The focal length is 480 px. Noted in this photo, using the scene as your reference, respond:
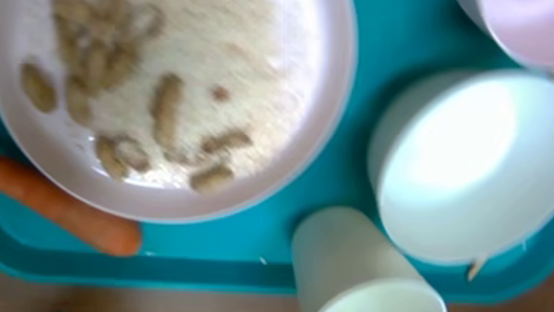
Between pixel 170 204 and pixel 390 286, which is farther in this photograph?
pixel 170 204

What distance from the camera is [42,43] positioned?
0.753ft

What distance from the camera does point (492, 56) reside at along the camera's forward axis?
30.3cm

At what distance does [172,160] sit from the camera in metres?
0.273

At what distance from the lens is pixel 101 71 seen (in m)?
0.232

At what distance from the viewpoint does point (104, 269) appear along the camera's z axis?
0.981 feet

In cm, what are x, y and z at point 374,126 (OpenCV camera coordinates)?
(5.8, -1.8, 30.6)

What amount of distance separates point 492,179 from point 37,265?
300 mm

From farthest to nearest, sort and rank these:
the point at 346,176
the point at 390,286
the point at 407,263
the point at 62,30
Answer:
the point at 346,176, the point at 407,263, the point at 390,286, the point at 62,30

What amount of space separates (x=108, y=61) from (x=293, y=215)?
0.517ft

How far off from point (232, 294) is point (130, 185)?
0.408 ft

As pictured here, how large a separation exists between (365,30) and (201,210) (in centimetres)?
13.8

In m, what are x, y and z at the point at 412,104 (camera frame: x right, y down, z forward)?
(0.074, -0.029, 0.280)

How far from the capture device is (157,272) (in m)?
0.310

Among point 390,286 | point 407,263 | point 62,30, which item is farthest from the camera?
point 407,263

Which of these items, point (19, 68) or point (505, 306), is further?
point (505, 306)

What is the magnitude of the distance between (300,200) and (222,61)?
0.112m

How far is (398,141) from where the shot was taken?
261 mm

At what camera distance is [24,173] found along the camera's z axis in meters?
0.242

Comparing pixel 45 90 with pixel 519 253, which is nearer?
pixel 45 90

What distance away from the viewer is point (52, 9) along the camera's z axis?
0.724 ft

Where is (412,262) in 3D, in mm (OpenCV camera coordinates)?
(99, 79, 370)

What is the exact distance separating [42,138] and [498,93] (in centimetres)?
26.5
